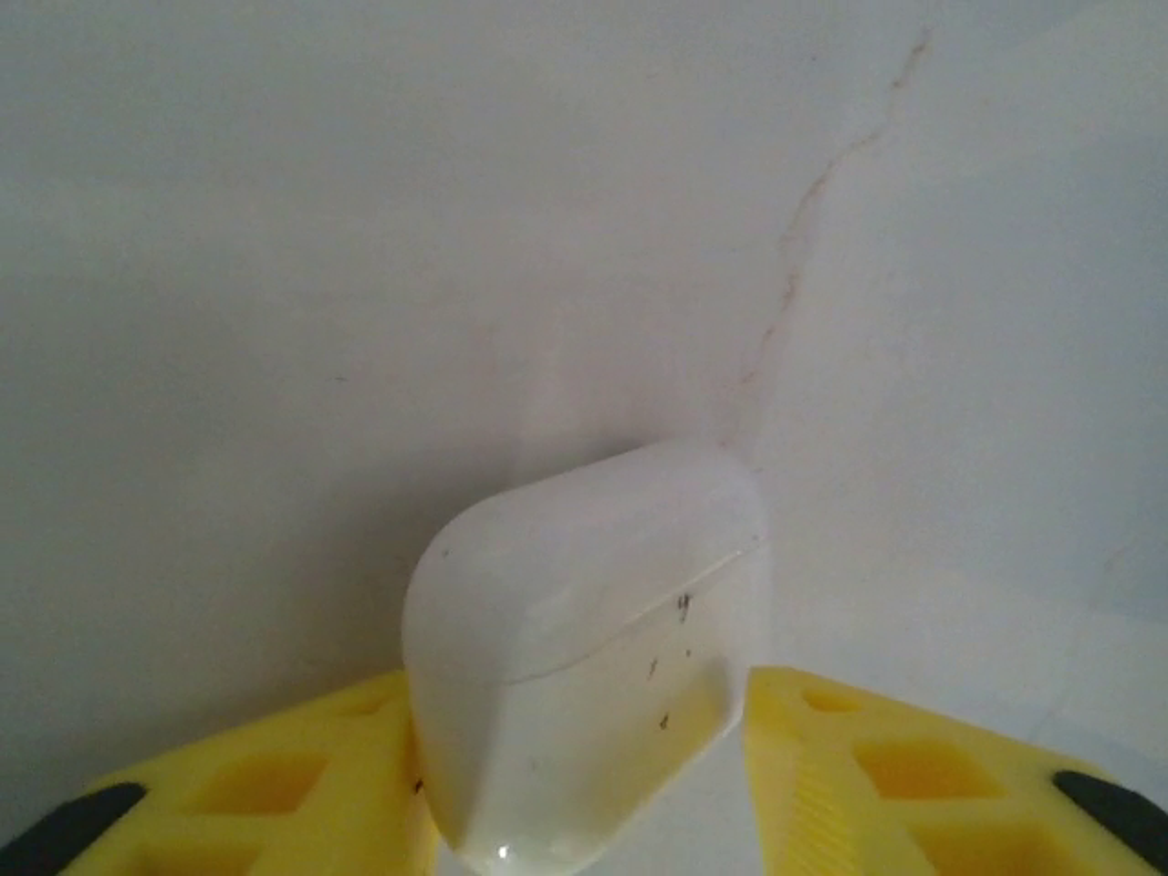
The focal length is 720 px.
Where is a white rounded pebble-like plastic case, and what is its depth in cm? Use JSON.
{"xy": [584, 604], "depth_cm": 7.2}
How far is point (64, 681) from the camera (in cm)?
7.3
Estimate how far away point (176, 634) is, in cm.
7.8
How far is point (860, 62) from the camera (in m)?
0.134
